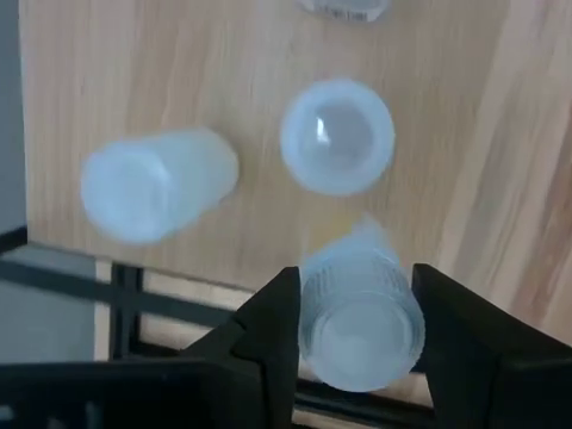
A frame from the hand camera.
point (483, 408) depth (millimeters): 63
which farther point (499, 101) or point (343, 302): point (499, 101)
depth gap point (477, 154) vs point (391, 288) (millimeters): 197
point (400, 180) depth from viewpoint (millimeters): 307
point (431, 253) z distance from camera (millimeters): 317
